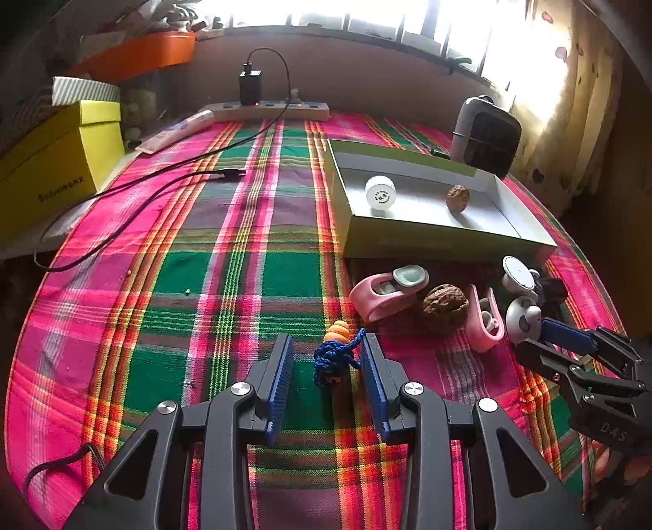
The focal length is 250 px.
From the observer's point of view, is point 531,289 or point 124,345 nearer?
point 124,345

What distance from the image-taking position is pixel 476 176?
0.278 m

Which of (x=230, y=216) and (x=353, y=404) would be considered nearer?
(x=353, y=404)

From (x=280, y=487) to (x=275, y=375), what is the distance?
0.056m

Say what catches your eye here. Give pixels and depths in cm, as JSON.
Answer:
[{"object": "power strip", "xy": [267, 109], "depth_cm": 38.0}, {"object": "orange ridged plug", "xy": [339, 331], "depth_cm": 11.8}]

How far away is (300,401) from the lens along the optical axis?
11.0 cm

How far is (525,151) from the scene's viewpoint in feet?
1.866

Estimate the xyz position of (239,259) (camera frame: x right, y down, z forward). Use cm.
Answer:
(-5.8, -1.2, 16.3)

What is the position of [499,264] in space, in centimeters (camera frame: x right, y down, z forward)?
(16.2, -1.2, 19.4)

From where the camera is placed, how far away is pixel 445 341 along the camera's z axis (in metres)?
0.140

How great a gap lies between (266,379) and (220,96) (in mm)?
639

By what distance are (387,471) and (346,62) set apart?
69.8cm

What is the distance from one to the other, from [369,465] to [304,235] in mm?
154

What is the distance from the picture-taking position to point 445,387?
0.120 meters

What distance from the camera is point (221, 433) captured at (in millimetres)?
56

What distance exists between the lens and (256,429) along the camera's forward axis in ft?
0.209

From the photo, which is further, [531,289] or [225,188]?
[225,188]

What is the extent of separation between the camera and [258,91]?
0.364 meters
